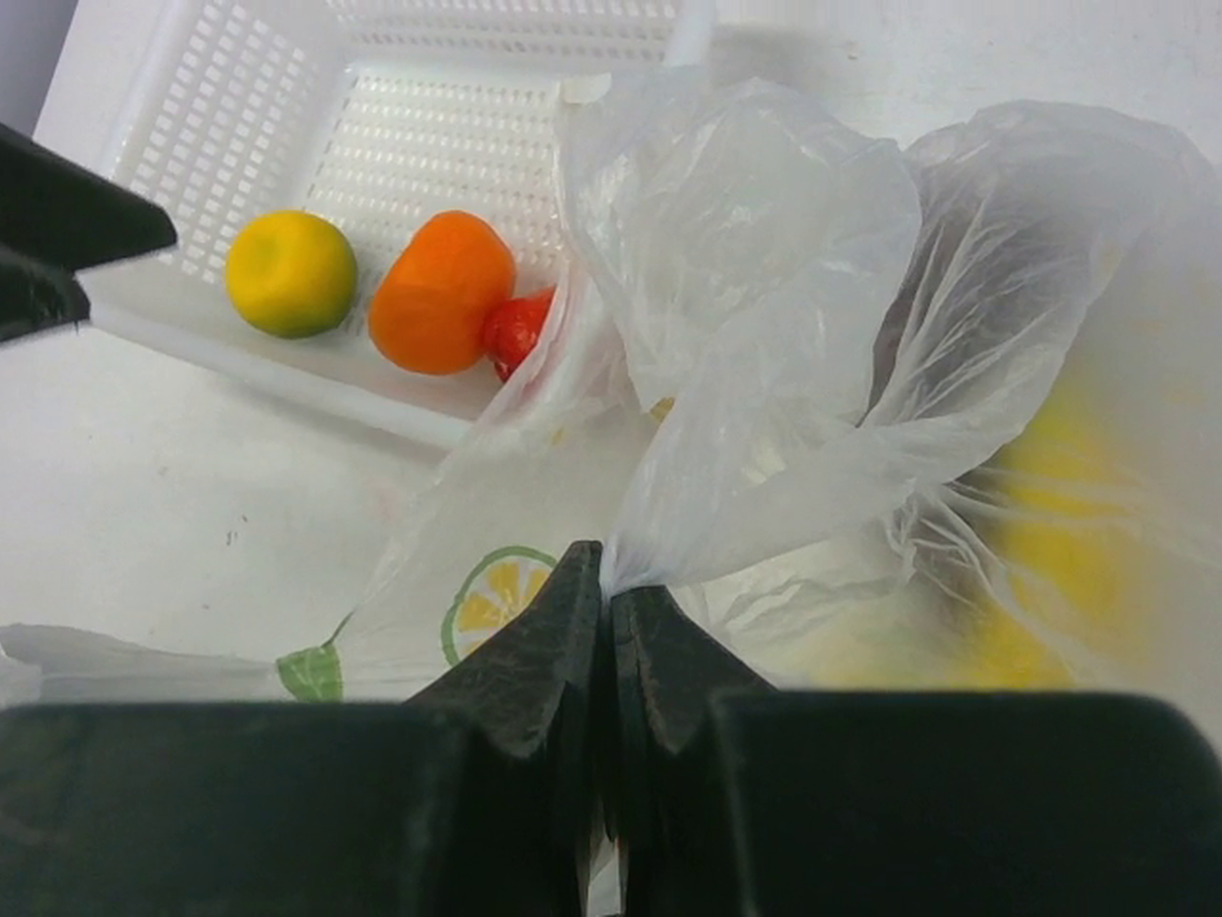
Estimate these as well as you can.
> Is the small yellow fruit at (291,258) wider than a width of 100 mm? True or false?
False.
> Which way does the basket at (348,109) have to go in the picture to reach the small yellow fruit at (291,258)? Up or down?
Down.
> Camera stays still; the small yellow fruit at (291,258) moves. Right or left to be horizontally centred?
Right.
